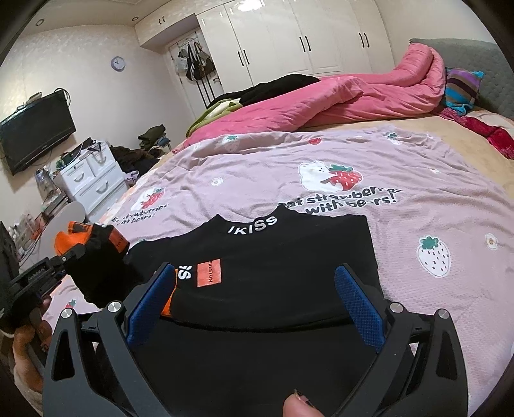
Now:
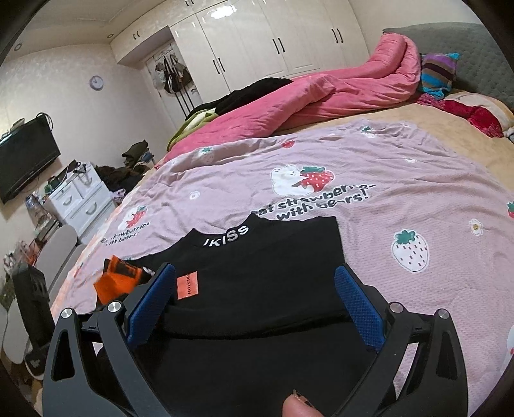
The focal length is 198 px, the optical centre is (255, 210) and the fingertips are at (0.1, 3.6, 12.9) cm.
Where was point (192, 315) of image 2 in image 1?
[214, 305]
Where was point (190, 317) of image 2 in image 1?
[211, 307]
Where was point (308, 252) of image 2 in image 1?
[340, 249]
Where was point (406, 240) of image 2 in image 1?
[430, 246]
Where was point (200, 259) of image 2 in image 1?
[223, 247]
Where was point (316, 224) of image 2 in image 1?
[346, 221]
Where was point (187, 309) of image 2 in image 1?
[208, 297]
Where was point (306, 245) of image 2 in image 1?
[338, 241]
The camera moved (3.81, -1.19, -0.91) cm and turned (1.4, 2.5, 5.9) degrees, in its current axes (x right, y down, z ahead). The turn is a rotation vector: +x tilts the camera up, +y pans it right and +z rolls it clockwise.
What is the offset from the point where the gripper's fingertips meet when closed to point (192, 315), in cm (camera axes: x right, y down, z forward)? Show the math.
In image 1: (214, 305)
Lens distortion: too large to triangulate
Depth ≈ 23.7 cm
Right of the camera ≈ -8.8 cm
Down from the camera ≈ 14.7 cm
Offset = (right, down, depth) − fingertips = (-8.8, 14.7, 23.7) − (0.1, 3.6, 12.9) = (-8.9, 11.1, 10.8) cm
Is that point where the fingertips would close? no
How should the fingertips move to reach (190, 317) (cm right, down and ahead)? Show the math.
In image 1: (211, 307)
Lens distortion: too large to triangulate
Depth ≈ 23.5 cm
Right of the camera ≈ -9.2 cm
Down from the camera ≈ 15.0 cm
Offset = (right, down, depth) − fingertips = (-9.2, 15.0, 23.5) − (0.1, 3.6, 12.9) = (-9.3, 11.4, 10.6) cm
Is that point where the fingertips would close? no
